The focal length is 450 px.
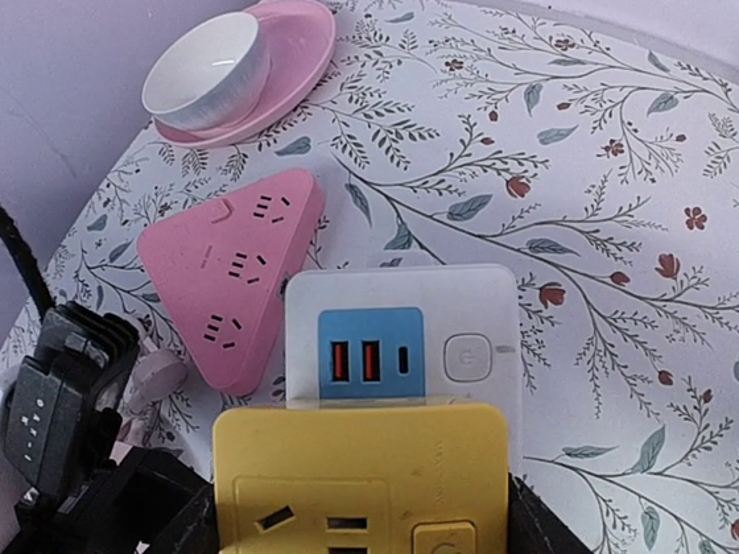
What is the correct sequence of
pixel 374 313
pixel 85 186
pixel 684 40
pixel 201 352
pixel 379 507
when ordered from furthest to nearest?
pixel 85 186
pixel 684 40
pixel 201 352
pixel 374 313
pixel 379 507

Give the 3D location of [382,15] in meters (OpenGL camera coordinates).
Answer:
(0.013, 0.249, -0.380)

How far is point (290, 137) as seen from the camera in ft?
1.14

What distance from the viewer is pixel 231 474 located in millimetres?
76

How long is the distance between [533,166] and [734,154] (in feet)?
0.48

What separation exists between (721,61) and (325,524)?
16.03 inches

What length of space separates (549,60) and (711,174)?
149mm

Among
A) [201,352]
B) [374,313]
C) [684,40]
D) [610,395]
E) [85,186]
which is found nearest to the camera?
[374,313]

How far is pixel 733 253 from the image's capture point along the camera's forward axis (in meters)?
0.21

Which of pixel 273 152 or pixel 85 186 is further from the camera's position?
pixel 85 186

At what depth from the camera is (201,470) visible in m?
0.26

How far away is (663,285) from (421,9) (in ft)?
1.03

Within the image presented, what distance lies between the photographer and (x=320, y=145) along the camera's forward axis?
0.33 metres

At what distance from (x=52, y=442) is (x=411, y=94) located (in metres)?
0.32

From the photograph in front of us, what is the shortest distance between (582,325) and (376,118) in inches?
8.23

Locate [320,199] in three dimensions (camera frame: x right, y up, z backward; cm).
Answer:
(-3.3, 5.2, -29.8)

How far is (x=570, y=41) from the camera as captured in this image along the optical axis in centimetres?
30.2

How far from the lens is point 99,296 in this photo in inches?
13.91

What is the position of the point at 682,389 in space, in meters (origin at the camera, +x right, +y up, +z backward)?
(0.166, -0.059, -0.194)

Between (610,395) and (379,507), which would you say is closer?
(379,507)

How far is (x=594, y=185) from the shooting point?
0.829 feet

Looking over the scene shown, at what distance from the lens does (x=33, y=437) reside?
3.50 inches

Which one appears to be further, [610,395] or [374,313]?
[610,395]
